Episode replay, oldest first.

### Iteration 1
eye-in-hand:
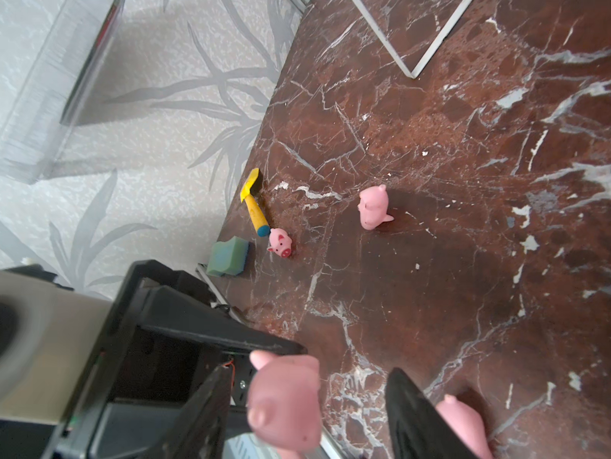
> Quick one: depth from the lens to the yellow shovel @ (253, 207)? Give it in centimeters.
49.1
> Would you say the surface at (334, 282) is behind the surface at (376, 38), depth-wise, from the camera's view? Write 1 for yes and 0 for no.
0
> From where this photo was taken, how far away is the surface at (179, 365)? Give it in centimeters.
14.8

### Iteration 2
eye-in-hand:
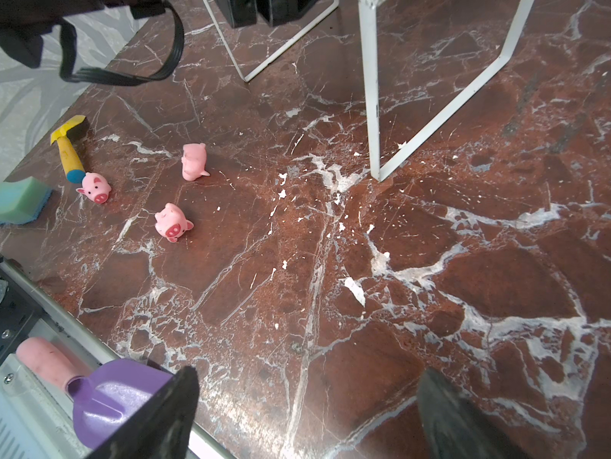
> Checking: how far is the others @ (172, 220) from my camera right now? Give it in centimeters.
29.1
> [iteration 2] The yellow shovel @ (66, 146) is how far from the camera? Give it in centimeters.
43.7
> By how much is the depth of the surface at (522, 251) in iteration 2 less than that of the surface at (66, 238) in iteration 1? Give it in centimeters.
33.7
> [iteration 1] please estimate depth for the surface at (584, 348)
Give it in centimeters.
15.4
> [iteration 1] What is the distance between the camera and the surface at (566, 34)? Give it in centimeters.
21.0
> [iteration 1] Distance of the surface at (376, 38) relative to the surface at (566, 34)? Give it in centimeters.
25.3
